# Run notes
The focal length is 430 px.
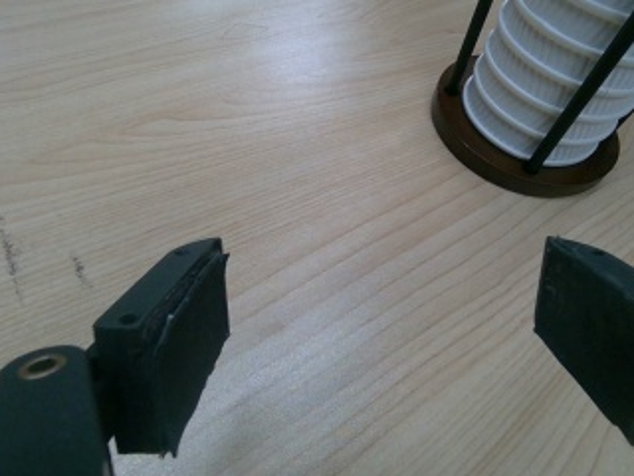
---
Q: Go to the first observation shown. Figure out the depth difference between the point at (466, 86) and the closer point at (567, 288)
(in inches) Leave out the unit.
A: 5.8
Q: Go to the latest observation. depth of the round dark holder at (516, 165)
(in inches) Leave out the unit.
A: 8.3
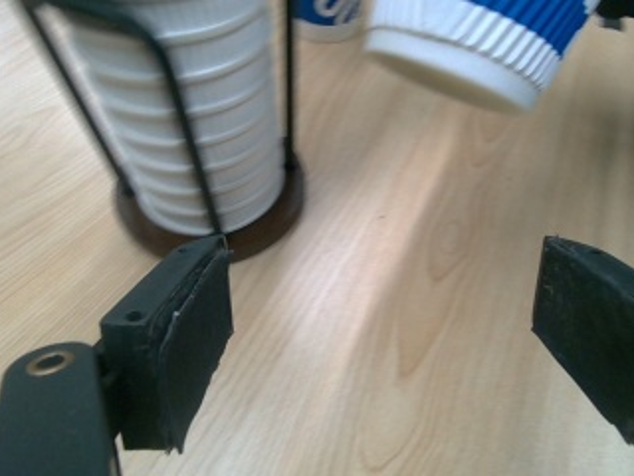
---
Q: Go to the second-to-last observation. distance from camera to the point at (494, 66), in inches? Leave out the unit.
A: 7.9
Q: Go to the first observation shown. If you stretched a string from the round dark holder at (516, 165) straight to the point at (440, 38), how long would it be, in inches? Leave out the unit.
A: 4.9
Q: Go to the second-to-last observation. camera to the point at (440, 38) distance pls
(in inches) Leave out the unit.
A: 11.2
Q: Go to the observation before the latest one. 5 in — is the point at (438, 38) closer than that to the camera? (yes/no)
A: No
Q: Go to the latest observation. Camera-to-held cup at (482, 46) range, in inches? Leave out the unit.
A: 4.2
